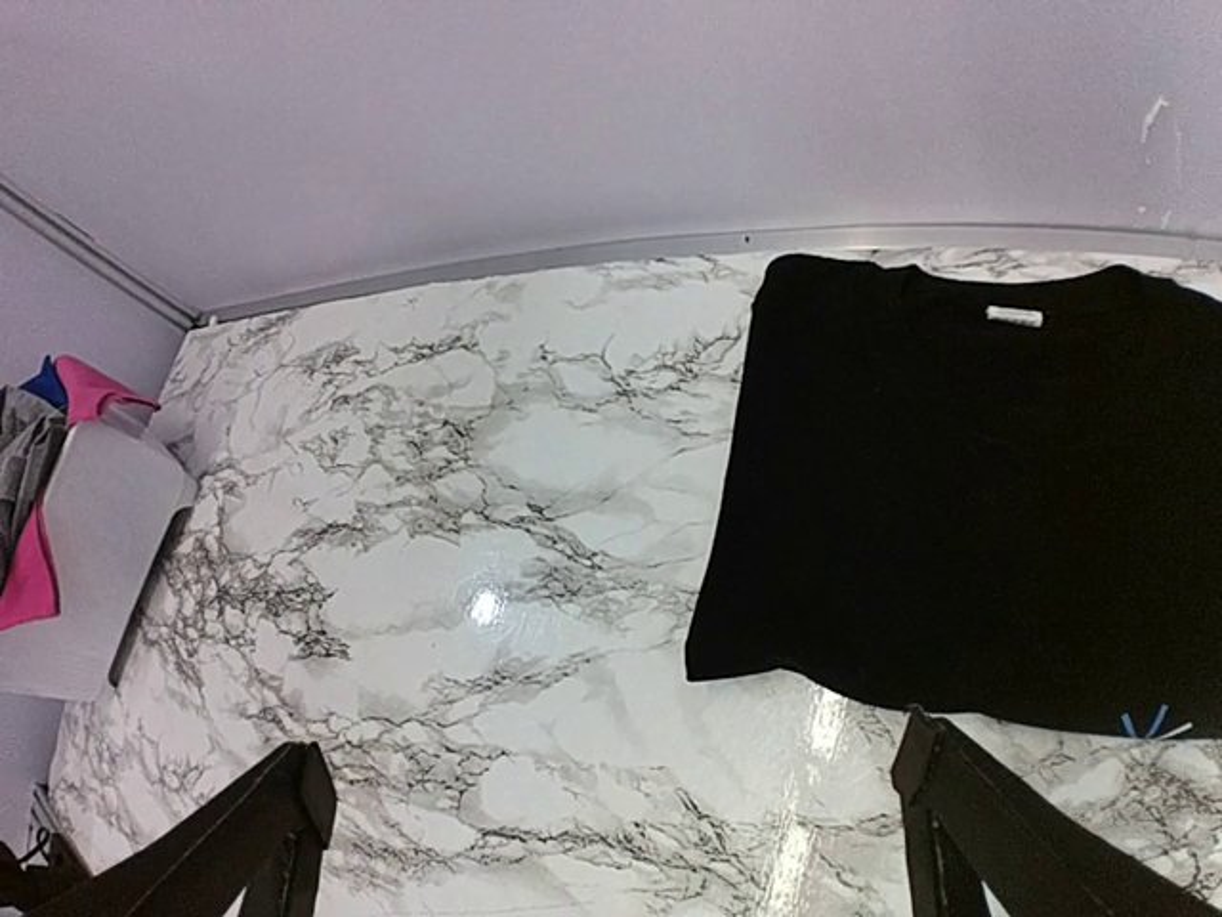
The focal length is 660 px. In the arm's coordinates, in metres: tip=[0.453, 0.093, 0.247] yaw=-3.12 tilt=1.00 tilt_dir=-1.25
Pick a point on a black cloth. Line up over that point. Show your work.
Black cloth: at (969, 520)
Going straight down, the gripper lands at: (803, 763)
Offset right in the picture ≈ 0.096 m
Offset up in the picture ≈ 0.100 m
Picture right, in the arm's axes = (cos(yaw), sin(yaw)) = (cos(-3.12), sin(-3.12)) = (-1.000, -0.022)
Picture up, in the arm's axes = (-sin(yaw), cos(yaw)) = (0.022, -1.000)
Move = offset right · picture right + offset up · picture up = 0.096 · (-1.000, -0.022) + 0.100 · (0.022, -1.000) = (-0.094, -0.102) m
Target = tip + move = (0.453, 0.093) + (-0.094, -0.102) = (0.359, -0.009) m
Length of the move = √((-0.094)² + (-0.102)²) = 0.139 m
Lined up already (within 0.02 m)? 0.139 ≥ 0.02, so no
